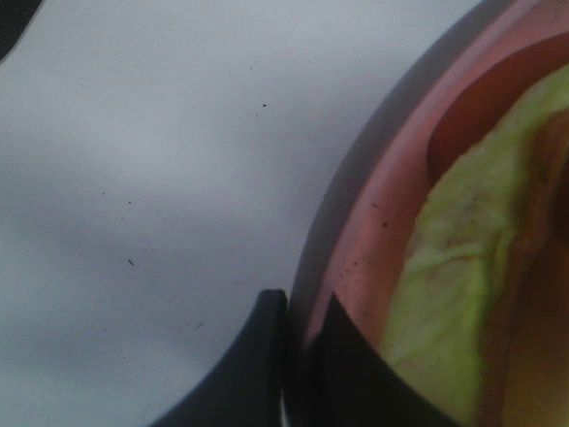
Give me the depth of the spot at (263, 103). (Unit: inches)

9in

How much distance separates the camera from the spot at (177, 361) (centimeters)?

27cm

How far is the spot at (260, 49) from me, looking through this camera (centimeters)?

23cm

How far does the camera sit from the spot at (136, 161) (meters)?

0.23m

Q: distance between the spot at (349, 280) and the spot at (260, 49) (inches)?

6in

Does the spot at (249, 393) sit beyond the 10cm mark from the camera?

No

